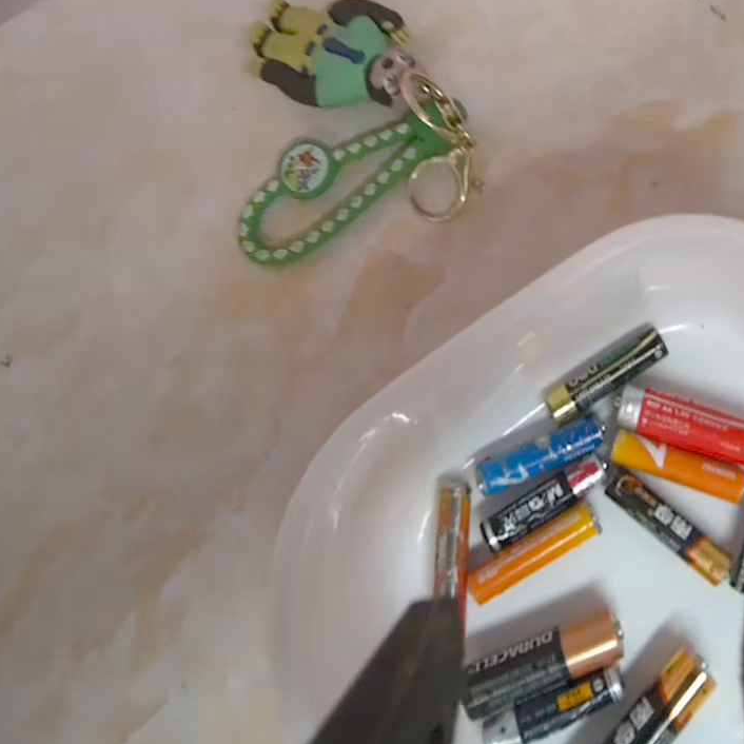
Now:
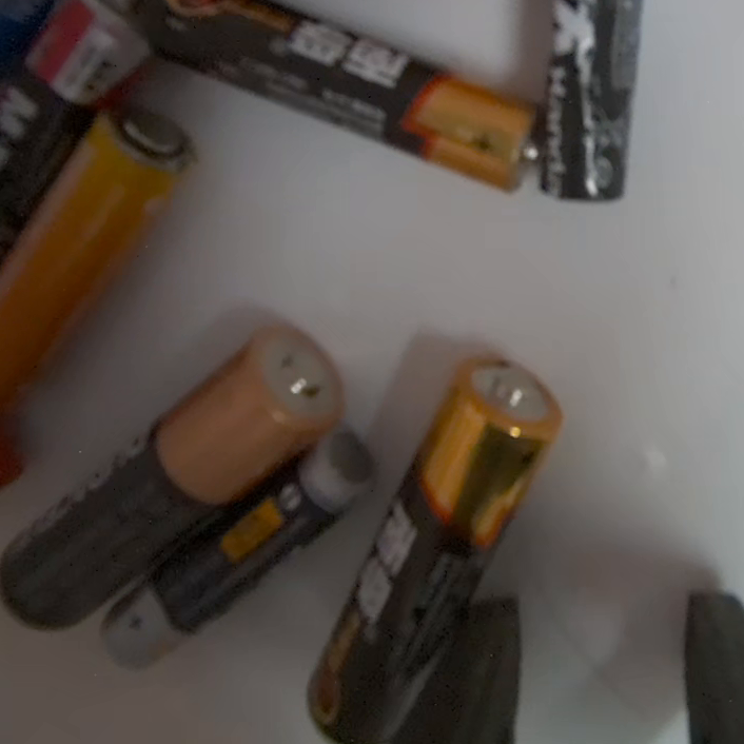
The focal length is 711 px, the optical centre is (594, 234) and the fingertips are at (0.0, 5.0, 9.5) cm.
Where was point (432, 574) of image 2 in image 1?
[655, 734]
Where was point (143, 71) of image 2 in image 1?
[600, 496]
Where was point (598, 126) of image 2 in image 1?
out of view
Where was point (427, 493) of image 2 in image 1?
[662, 694]
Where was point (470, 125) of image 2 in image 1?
[711, 559]
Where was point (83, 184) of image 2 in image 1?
[565, 526]
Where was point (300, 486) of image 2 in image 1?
[604, 680]
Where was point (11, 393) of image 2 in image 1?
[500, 602]
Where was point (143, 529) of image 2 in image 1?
[538, 677]
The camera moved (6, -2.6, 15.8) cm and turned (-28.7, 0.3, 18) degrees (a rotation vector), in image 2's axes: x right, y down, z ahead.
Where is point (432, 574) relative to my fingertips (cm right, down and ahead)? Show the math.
Same point in image 1: (655, 734)
Lens distortion: small
Without the rotation = (655, 734) rotated by (28.7, -0.3, -18) degrees = (717, 285)
Parallax in y = 285 - 574 = -289 px
Pixels from centre = 285 - 234 = 51 px
Depth = (focal length * move down - pixels from centre * move ahead) / parallax = (711 * (-2.6) - 51 * 15.8) / (-289) = (-1848.6 - 805.8) / (-289) = -2654.4 / (-289) = 9.2 cm
Right of the camera ≈ -2.1 cm
Down from the camera ≈ 4.1 cm
Offset = (right, down, depth) - fingertips = (-2.1, 4.1, 9.2) - (0.0, 5.0, 9.5) = (-2.1, -0.9, -0.3) cm
Is that point where the fingertips would close? maybe
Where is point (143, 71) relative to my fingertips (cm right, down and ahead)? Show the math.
Same point in image 1: (600, 496)
Lens distortion: small
Without the rotation = (600, 496) rotated by (28.7, -0.3, -18) degrees = (618, 120)
Parallax in x = 618 - 143 = 475 px
Pixels from centre = 618 - 594 = 24 px
Depth = (focal length * move right - pixels from centre * move ahead) / parallax = (711 * 6 - 24 * 15.8) / 475 = (4266 - 379.2) / 475 = 3886.8 / 475 = 8.2 cm
Right of the camera = (x - centre x) * depth / focal length = (143 - 594) * 8.2 / 711 = -5.2 cm
Down from the camera = (y - centre y) * depth / focal length = (71 - 234) * 8.2 / 711 = -1.9 cm
Offset = (right, down, depth) - fingertips = (-5.2, -1.9, 8.2) - (0.0, 5.0, 9.5) = (-5.2, -6.9, -1.3) cm
Is that point where the fingertips would close? no
